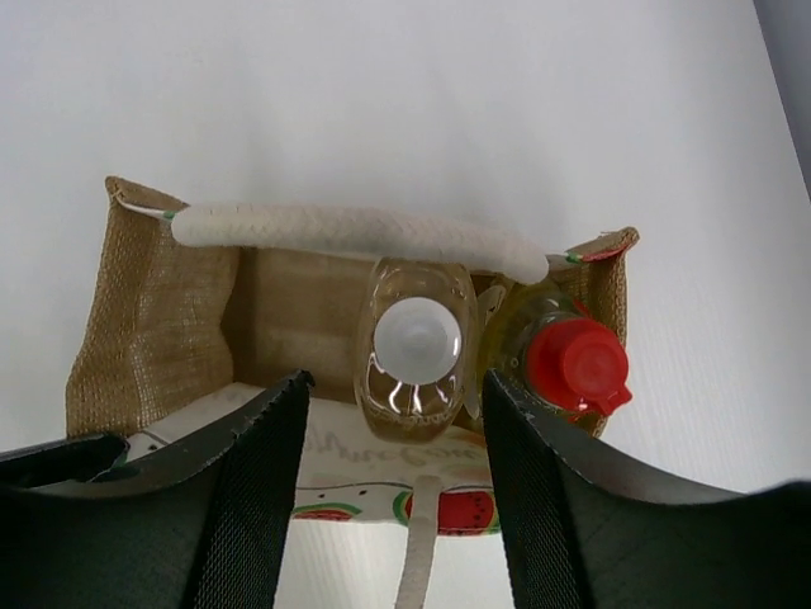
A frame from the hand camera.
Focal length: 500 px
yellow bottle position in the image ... (x=573, y=362)
